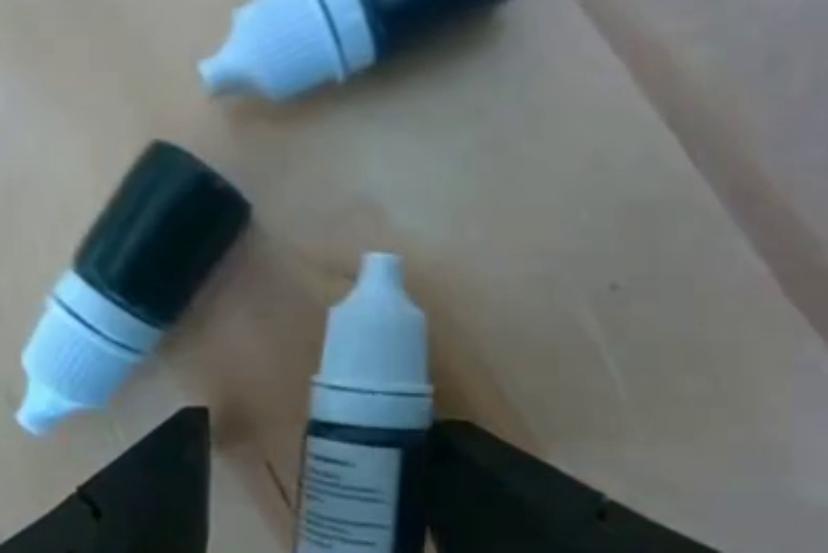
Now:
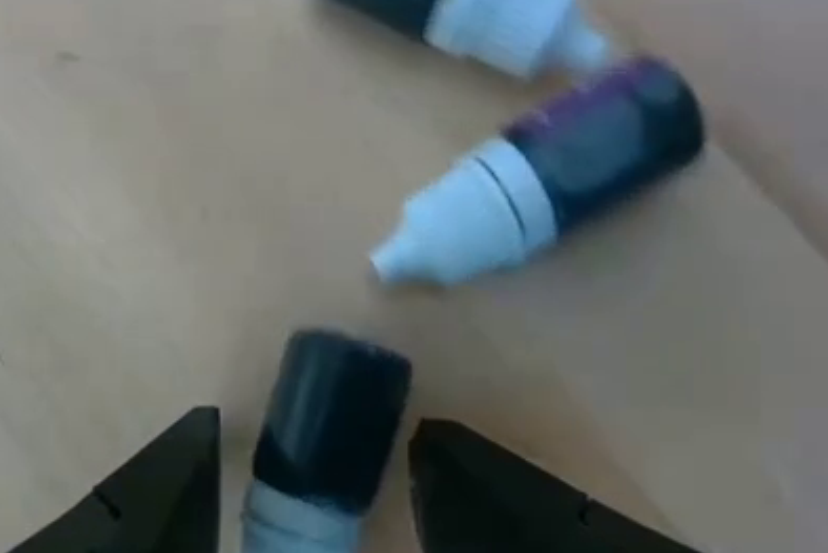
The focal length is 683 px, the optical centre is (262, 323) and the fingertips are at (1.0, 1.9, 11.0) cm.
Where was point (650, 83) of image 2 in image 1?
out of view
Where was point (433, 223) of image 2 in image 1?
[262, 32]
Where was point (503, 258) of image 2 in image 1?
[325, 71]
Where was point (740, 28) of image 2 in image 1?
out of view
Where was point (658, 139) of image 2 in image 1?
out of view
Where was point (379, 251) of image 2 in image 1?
[209, 59]
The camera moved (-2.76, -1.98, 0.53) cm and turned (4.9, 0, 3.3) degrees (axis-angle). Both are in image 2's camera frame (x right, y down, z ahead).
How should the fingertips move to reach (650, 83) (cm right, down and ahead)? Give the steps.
Match in image 1: out of view, so can't triangulate
Estimated depth: about 9.2 cm
Right of the camera = (x - centre x) * depth / focal length = (650 - 262) * 9.2 / 683 = 5.2 cm
Down from the camera = (y - centre y) * depth / focal length = (83 - 323) * 9.2 / 683 = -3.2 cm
Offset = (right, down, depth) - fingertips = (5.2, -3.2, 9.2) - (1.0, 1.9, 11.0) = (4.2, -5.1, -1.8) cm
Between the fingers? no
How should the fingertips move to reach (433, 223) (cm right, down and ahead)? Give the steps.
Match in image 1: (262, 32)
Lens distortion: small
Without the rotation = (262, 32) rotated by (-4.9, 0, -3.3) degrees = (247, 99)
Disparity in x = 247 - 433 = -186 px
Pixels from centre = 247 - 262 = -15 px
Depth = (focal length * move right - pixels from centre * move ahead) / disparity = (683 * (-2.76) - (-15) * 0.53) / (-186) = (-1885.08 - (-7.95)) / (-186) = -1877.13 / (-186) = 10.1 cm
Right of the camera = (x - centre x) * depth / focal length = (433 - 262) * 10.1 / 683 = 2.5 cm
Down from the camera = (y - centre y) * depth / focal length = (223 - 323) * 10.1 / 683 = -1.5 cm
Offset = (right, down, depth) - fingertips = (2.5, -1.5, 10.1) - (1.0, 1.9, 11.0) = (1.5, -3.4, -0.9) cm
Between the fingers? no
